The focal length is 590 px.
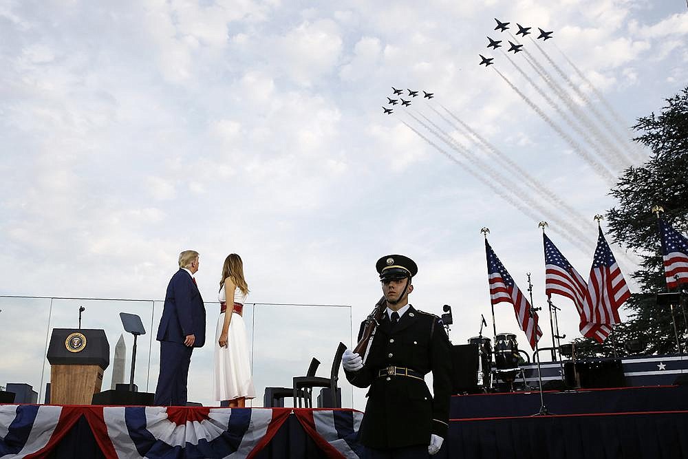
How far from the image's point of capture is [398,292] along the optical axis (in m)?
3.89

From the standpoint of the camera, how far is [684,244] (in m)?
11.9

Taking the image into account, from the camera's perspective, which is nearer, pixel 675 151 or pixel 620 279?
pixel 620 279

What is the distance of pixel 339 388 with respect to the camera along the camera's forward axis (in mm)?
7184

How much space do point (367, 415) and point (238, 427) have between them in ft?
6.99

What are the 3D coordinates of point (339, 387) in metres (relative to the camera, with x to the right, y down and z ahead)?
(-0.06, 1.94, 7.24)

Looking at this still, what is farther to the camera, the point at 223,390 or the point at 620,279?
the point at 620,279

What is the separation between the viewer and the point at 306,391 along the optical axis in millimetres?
7078

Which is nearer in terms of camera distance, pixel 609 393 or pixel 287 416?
pixel 287 416

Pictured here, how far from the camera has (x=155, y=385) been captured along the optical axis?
7.54m

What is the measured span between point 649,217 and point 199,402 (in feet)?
64.3

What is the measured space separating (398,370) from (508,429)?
137 inches

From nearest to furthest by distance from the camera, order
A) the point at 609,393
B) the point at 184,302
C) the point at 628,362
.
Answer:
the point at 184,302 → the point at 609,393 → the point at 628,362

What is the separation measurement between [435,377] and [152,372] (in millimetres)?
5026

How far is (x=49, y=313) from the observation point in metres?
7.44

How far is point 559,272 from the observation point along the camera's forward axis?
11.5 meters

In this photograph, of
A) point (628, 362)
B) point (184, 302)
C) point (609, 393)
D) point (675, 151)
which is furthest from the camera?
point (675, 151)

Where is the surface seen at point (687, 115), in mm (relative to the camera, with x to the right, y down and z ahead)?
(12983, -4289, 22188)

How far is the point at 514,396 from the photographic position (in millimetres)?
8547

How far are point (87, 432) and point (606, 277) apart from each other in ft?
34.3

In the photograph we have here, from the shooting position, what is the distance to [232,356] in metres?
6.94

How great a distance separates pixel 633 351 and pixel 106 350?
10253 mm

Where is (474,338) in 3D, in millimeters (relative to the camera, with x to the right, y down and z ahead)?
(2622, 2200, 11812)
